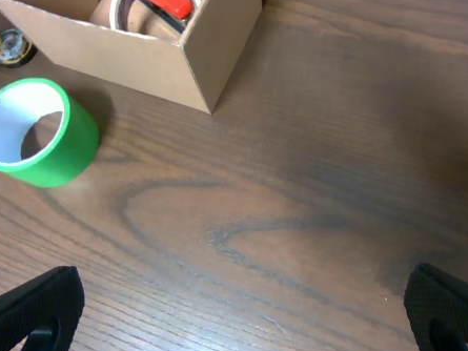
How far is the box at (x=176, y=68) from me, looking through this camera (inches)? Answer in JSON.
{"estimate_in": 10.3}

What's the approach distance from the fingertips to the green roll at (x=33, y=98) (inches)? Answer in JSON.
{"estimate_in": 9.5}

For the fingers to point straight at the box at (x=176, y=68), how much horizontal and vertical travel is needed (inches)? Answer in JSON. Count right and up as positive.
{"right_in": -2.0, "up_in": 1.2}

Would the gripper have to move left or right to meet the green roll at (x=33, y=98)? Answer in JSON.
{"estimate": "left"}

